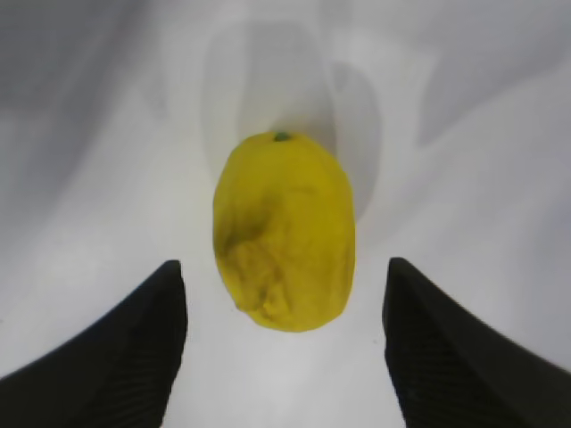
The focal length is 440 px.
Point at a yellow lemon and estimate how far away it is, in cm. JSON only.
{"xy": [284, 220], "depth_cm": 12.3}
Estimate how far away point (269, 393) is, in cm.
20.9
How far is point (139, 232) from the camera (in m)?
0.168
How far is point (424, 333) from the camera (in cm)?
9.1
